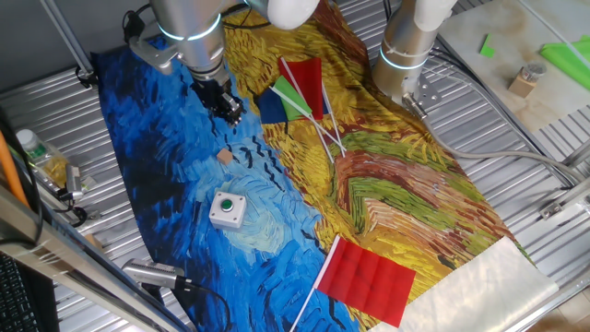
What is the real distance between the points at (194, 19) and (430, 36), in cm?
60.4
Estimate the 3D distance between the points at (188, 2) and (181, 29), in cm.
5.4
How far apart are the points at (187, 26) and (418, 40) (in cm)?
58.4
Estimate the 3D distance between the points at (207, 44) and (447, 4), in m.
0.543
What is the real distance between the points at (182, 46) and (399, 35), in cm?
55.2
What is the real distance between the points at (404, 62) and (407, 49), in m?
0.045
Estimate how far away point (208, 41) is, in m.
0.691
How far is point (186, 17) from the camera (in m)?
0.626
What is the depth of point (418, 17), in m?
0.935
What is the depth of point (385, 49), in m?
1.080
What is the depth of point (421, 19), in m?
0.937
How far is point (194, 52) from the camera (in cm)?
69.5
